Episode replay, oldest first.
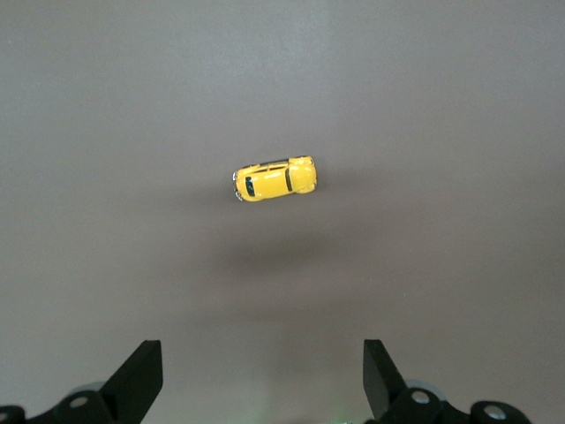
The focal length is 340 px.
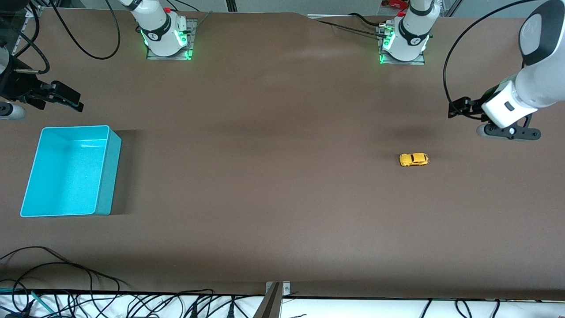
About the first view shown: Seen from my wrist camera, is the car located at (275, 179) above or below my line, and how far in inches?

up: 3.3

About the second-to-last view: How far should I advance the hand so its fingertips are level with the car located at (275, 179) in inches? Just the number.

10.8

